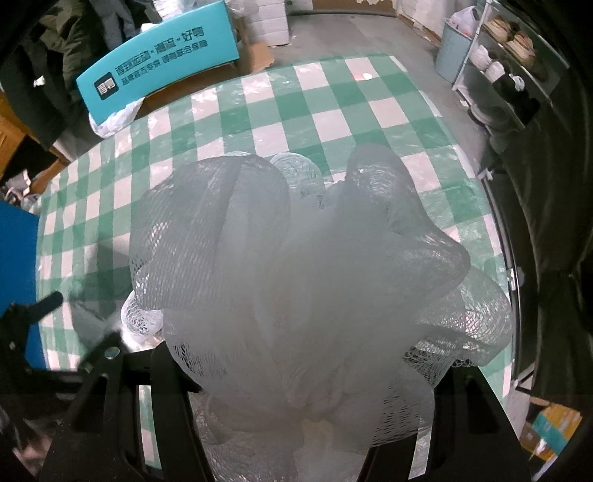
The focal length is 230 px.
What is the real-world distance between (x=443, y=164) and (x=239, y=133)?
19.3cm

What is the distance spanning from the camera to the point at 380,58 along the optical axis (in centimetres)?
19.0

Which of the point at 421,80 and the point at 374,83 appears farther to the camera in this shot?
the point at 421,80

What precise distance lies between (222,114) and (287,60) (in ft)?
2.691

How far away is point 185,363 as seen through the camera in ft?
0.219

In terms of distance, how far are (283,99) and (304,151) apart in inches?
2.75

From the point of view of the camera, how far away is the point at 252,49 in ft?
1.423

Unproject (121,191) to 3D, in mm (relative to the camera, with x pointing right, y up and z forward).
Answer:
(-194, 57, 211)

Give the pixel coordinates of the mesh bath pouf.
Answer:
[297,260]

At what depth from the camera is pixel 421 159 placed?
0.166 metres

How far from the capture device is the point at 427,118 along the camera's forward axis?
0.547 feet

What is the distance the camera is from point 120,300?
18.5 centimetres

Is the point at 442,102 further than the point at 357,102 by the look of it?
Yes

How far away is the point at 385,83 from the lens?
0.185m

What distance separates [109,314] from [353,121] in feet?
1.044

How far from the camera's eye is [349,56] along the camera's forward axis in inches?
7.71

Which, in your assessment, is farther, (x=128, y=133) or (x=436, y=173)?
(x=128, y=133)

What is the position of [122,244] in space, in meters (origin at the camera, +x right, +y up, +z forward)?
(-0.176, -0.005, 0.199)
